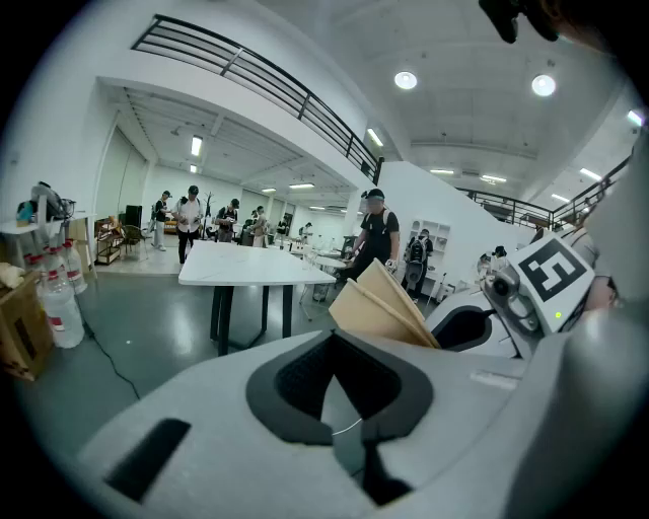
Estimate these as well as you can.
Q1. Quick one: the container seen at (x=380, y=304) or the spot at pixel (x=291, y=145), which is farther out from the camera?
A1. The spot at pixel (x=291, y=145)

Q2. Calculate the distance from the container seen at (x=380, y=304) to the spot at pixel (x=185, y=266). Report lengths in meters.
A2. Approximately 0.68 meters

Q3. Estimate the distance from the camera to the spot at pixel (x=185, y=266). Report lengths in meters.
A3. Approximately 0.47 meters

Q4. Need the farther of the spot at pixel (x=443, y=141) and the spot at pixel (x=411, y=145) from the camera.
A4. The spot at pixel (x=411, y=145)

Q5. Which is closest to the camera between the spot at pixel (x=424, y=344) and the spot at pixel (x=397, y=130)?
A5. The spot at pixel (x=424, y=344)

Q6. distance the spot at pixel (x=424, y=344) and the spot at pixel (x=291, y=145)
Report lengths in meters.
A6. Approximately 3.16 meters

